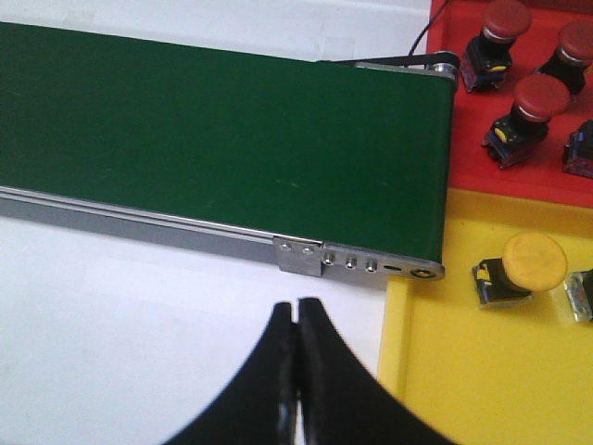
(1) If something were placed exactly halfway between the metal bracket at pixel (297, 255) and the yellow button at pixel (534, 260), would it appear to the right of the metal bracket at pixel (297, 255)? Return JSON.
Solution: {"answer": "yes"}
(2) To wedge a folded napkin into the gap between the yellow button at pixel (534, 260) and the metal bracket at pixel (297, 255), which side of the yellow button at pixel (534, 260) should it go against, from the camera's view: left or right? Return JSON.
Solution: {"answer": "left"}
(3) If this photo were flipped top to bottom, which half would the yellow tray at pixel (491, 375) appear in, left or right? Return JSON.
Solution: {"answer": "right"}
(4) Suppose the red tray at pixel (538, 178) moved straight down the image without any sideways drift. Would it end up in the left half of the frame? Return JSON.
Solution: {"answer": "no"}
